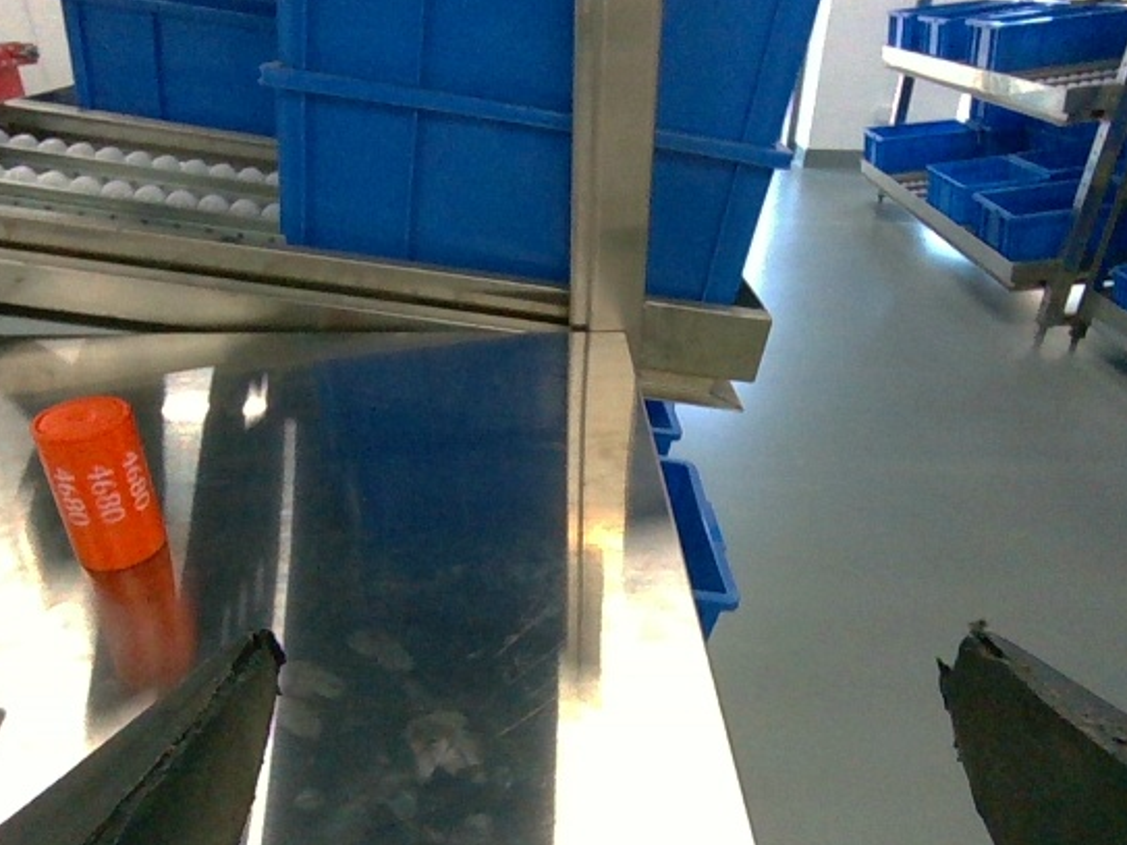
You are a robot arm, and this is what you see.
Relative to the camera, what is the 3D location of the capacitor? Give three values in centimetres along the axes x right, y down, z forward.
Answer: (-21.8, 0.7, 42.1)
